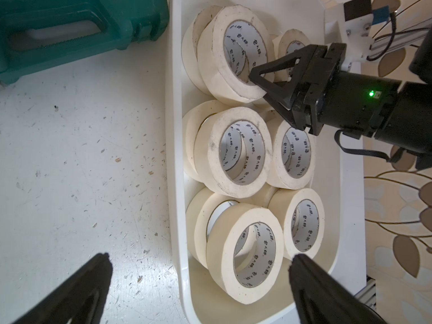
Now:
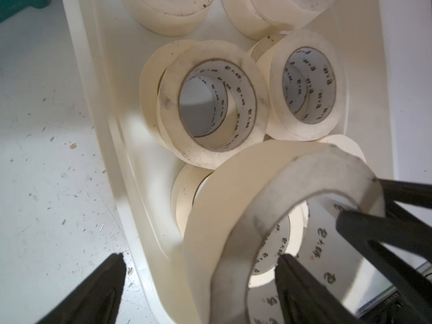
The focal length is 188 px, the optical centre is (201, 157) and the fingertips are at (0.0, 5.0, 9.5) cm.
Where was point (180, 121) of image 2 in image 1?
[219, 159]
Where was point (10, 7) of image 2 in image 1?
[107, 48]
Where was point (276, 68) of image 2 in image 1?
[278, 134]
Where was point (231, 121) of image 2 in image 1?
[242, 162]
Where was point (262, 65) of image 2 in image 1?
[269, 128]
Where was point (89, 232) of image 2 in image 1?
[114, 237]
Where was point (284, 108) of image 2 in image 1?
[281, 164]
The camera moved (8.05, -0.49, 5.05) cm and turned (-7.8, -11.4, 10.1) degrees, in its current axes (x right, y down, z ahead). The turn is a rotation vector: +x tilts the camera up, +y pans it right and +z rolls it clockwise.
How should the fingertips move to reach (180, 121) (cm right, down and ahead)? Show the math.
Same point in image 1: (219, 159)
Lens distortion: small
Without the rotation = (219, 159) rotated by (7.8, 11.4, -10.1) degrees = (256, 126)
Disparity in x = 256 - 180 = 76 px
Pixels from centre = 256 - 201 = 55 px
Depth = (focal length * move right - pixels from centre * move ahead) / disparity = (188 * 8.05 - 55 * 5.05) / 76 = (1513.4 - 277.75) / 76 = 1235.65 / 76 = 16.3 cm
Right of the camera ~ -1.8 cm
Down from the camera ~ -2.9 cm
From the fingertips = (right, down, depth) - fingertips = (-1.8, -2.9, 16.3) - (0.0, 5.0, 9.5) = (-1.8, -7.9, 6.8) cm
Is that point where the fingertips would close? no
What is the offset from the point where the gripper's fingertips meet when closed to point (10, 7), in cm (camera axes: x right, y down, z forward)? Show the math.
Same point in image 1: (107, 48)
Lens distortion: small
Without the rotation = (107, 48) rotated by (7.8, 11.4, -10.1) degrees = (125, 38)
Disparity in x = 125 - 10 = 115 px
Pixels from centre = 125 - 201 = -76 px
Depth = (focal length * move right - pixels from centre * move ahead) / disparity = (188 * 8.05 - (-76) * 5.05) / 115 = (1513.4 - (-383.8)) / 115 = 1897.2 / 115 = 16.5 cm
Right of the camera ~ -16.8 cm
Down from the camera ~ -12.3 cm
From the fingertips = (right, down, depth) - fingertips = (-16.8, -12.3, 16.5) - (0.0, 5.0, 9.5) = (-16.8, -17.3, 7.0) cm
Is that point where the fingertips would close? no
